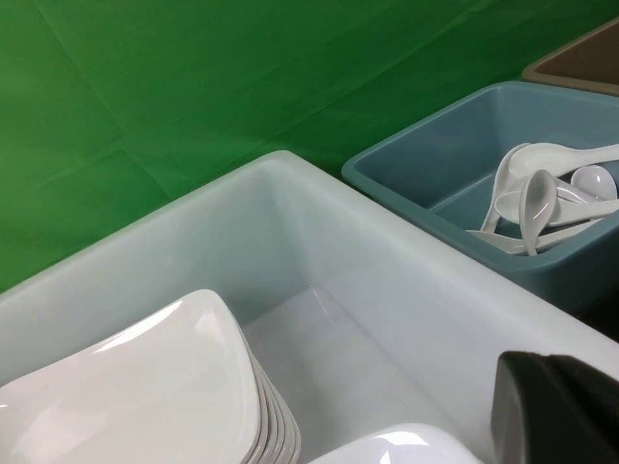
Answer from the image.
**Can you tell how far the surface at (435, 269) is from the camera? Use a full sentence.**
The z-distance from the camera to the surface at (435, 269) is 321 millimeters.

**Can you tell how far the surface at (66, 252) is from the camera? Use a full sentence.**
The z-distance from the camera to the surface at (66, 252) is 558 millimeters.

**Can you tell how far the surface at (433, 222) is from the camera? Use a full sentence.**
The z-distance from the camera to the surface at (433, 222) is 461 millimeters.

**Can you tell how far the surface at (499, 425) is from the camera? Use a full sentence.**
The z-distance from the camera to the surface at (499, 425) is 111 millimeters.

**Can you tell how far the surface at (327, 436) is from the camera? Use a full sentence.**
The z-distance from the camera to the surface at (327, 436) is 432 millimeters.

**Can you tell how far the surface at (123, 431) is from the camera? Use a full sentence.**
The z-distance from the camera to the surface at (123, 431) is 456 millimeters.

